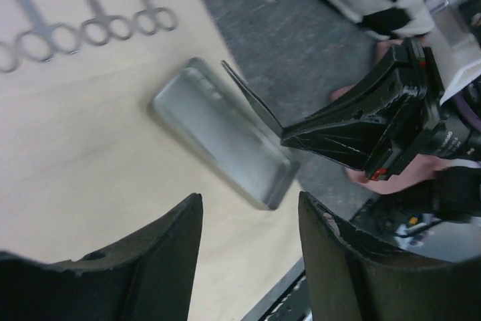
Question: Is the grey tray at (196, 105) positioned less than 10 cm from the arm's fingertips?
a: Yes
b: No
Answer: b: No

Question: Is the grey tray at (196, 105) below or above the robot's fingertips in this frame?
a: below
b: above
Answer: b: above

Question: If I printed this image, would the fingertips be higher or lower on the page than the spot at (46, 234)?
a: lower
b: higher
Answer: b: higher

